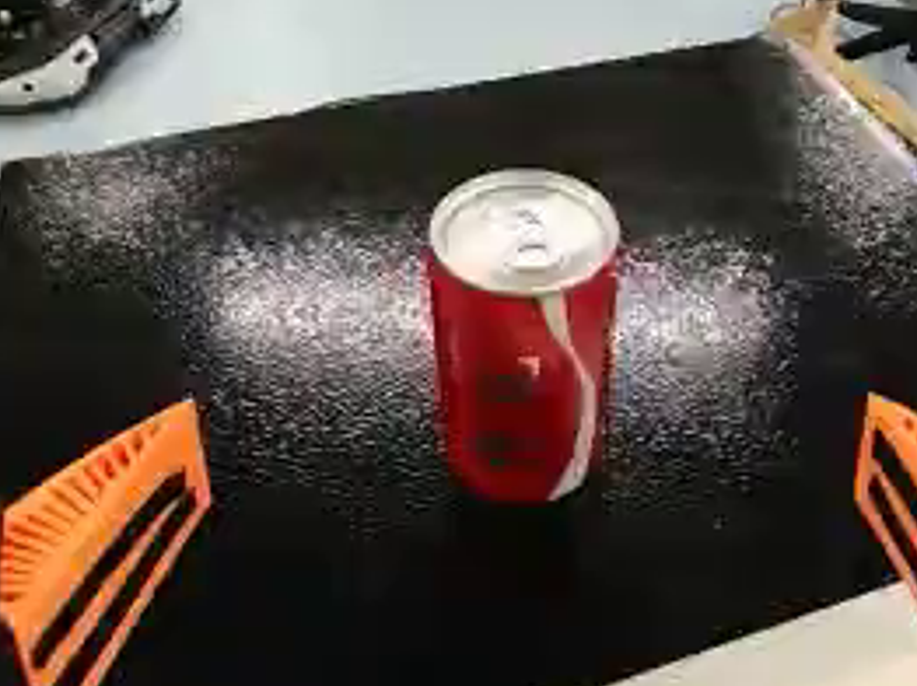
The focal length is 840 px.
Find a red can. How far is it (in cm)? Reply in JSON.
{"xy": [526, 369], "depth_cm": 23.8}
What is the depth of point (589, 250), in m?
0.234
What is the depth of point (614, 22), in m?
2.251
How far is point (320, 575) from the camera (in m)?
0.273
